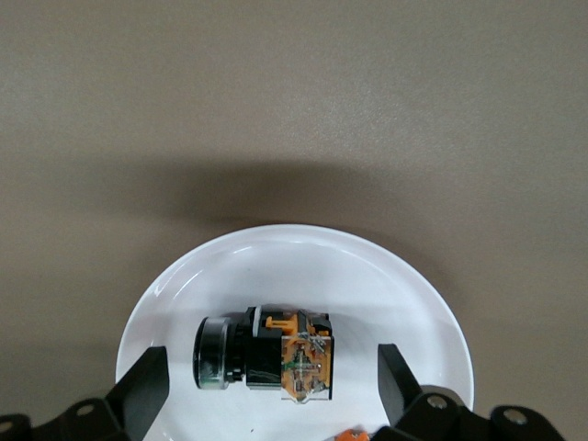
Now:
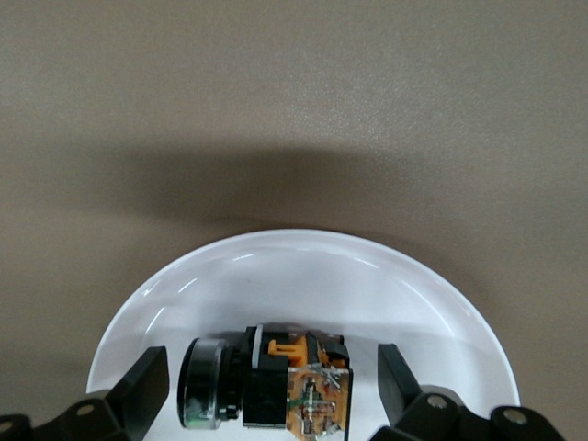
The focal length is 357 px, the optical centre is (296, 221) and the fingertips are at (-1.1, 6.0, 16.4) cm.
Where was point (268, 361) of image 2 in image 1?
[266, 332]
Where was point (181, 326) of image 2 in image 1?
[194, 307]
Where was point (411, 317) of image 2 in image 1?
[385, 298]
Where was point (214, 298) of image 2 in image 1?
[220, 283]
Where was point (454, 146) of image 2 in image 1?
[413, 155]
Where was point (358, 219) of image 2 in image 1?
[339, 216]
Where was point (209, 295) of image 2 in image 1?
[216, 281]
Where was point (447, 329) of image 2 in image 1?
[414, 308]
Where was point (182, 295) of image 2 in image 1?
[193, 282]
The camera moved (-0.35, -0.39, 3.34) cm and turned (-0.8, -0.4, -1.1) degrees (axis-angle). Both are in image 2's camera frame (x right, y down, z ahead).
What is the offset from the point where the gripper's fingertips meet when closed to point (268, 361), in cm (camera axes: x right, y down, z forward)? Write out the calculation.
Match in image 1: (266, 332)
Lens distortion: small
With the camera's turn undone = (266, 332) rotated by (0.8, 0.4, 1.1) degrees = (267, 326)
Disparity in y = 326 - 361 = -35 px
Pixels from centre = 326 - 221 = 105 px
Depth = (focal length * move down - pixels from centre * move ahead) / disparity = (357 * (-0.39) - 105 * 3.34) / (-35) = (-139.23 - 350.7) / (-35) = -489.93 / (-35) = 14.0 cm
Right of the camera = (x - centre x) * depth / focal length = (268 - 296) * 14.0 / 357 = -1.1 cm
Down from the camera = (y - centre y) * depth / focal length = (361 - 221) * 14.0 / 357 = 5.5 cm
Offset = (right, down, depth) - fingertips = (-1.1, 5.5, 14.0) - (-1.1, 6.0, 16.4) = (0.0, -0.5, -2.4) cm
If I closed now, would that point be between the fingertips? yes
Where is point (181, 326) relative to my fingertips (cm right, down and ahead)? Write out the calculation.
Match in image 1: (194, 307)
Lens distortion: small
With the camera's turn undone = (194, 307) rotated by (0.8, 0.4, 1.1) degrees = (195, 300)
Disparity in y = 300 - 326 = -26 px
Pixels from centre = 300 - 221 = 79 px
Depth = (focal length * move down - pixels from centre * move ahead) / disparity = (357 * (-0.39) - 79 * 3.34) / (-26) = (-139.23 - 263.86) / (-26) = -403.09 / (-26) = 15.5 cm
Right of the camera = (x - centre x) * depth / focal length = (181 - 296) * 15.5 / 357 = -5.0 cm
Down from the camera = (y - centre y) * depth / focal length = (326 - 221) * 15.5 / 357 = 4.6 cm
Offset = (right, down, depth) - fingertips = (-5.0, 4.6, 15.5) - (-1.1, 6.0, 16.4) = (-3.9, -1.4, -0.9) cm
If I closed now, would that point be between the fingertips? maybe
